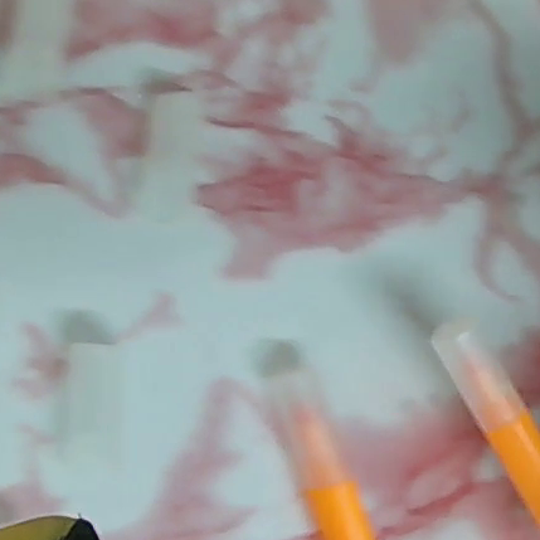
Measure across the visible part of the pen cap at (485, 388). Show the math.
Real size ≈ 3.8 cm
Edges: (447, 323), (508, 425)
Size in pixels = √((508 − 447)² + (425 − 323)²) = 119 px
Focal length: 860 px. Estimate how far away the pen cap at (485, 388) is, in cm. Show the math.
Depth = focal length × real size ÷ size in pixels = 860 × 3.8 ÷ 119 = 27.5 cm
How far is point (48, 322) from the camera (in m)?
0.211
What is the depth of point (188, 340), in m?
0.233
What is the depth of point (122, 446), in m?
0.214
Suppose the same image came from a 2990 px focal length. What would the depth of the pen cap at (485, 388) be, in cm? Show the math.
Depth = focal length × real size ÷ size in pixels = 2990 × 3.8 ÷ 119 = 95.5 cm
